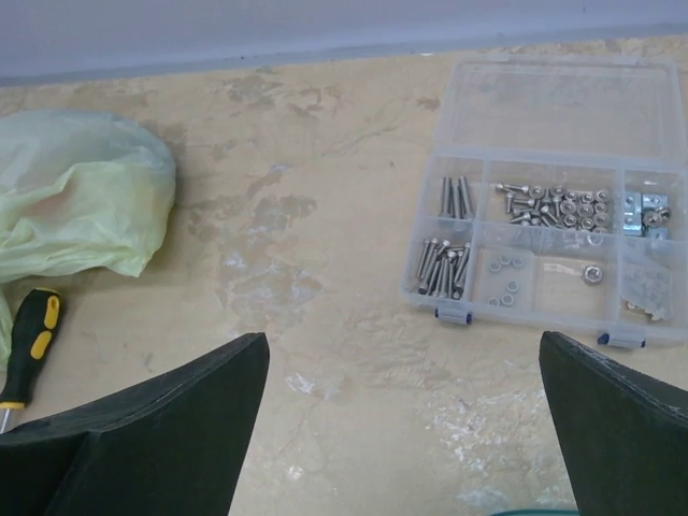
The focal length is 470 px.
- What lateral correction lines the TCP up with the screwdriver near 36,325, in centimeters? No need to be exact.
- left: 31 cm
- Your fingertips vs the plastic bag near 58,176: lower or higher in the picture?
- lower
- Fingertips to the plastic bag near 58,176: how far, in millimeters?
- approx. 379 mm
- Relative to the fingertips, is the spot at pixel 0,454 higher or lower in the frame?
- lower
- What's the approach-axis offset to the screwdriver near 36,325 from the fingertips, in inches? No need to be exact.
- approx. 6 in
